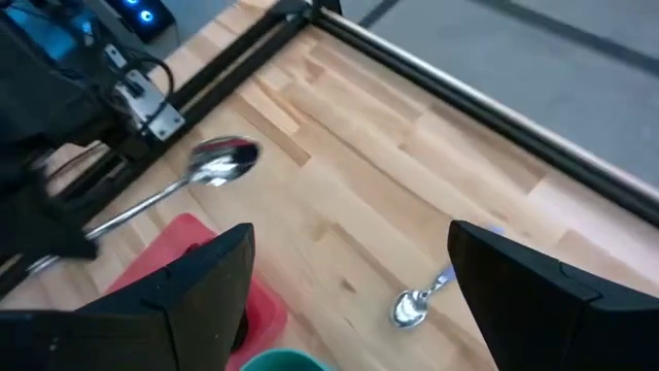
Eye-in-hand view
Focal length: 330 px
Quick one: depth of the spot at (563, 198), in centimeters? 38.9
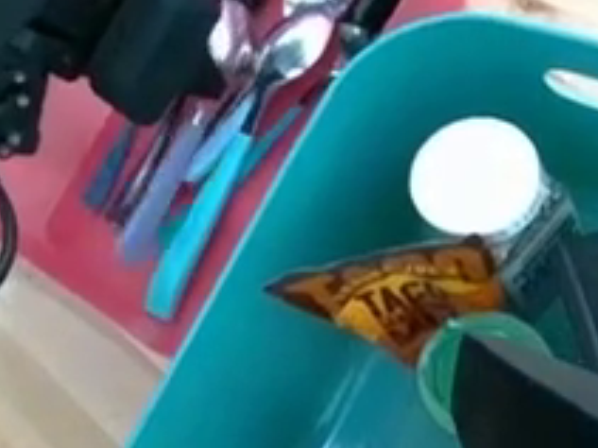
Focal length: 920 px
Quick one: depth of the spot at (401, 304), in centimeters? 37.9
